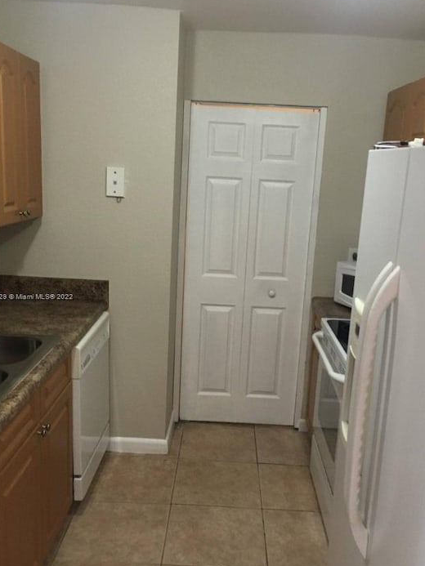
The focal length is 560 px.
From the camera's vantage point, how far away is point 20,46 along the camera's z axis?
2739 mm

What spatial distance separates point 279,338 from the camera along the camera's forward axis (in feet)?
11.4

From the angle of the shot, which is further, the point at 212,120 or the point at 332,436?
the point at 212,120

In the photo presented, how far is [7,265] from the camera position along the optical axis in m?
2.99

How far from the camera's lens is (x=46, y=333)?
7.83 feet

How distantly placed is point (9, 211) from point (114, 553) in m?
1.53

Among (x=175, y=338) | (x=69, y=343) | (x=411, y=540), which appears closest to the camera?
(x=411, y=540)

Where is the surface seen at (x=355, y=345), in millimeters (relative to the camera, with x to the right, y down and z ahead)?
(387, 169, 1492)

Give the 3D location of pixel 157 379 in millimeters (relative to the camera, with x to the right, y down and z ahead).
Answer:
(-307, 538, 3094)

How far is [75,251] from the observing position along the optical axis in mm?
2945

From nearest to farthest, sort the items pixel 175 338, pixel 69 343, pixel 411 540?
pixel 411 540
pixel 69 343
pixel 175 338

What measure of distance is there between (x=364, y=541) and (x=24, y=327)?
1.73 meters

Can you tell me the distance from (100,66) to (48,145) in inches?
18.4

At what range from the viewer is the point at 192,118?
3.21 m

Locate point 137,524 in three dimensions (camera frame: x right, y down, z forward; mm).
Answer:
(-344, 1114, 2541)

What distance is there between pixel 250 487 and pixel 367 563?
5.56ft

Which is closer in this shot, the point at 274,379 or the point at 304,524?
the point at 304,524

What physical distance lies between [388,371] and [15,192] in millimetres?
1898

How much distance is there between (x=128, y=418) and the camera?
10.3 feet

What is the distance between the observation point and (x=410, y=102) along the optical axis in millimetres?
2731

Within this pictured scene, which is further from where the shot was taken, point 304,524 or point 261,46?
point 261,46

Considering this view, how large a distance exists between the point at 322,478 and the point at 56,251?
178 cm

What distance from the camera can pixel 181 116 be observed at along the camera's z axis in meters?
3.10
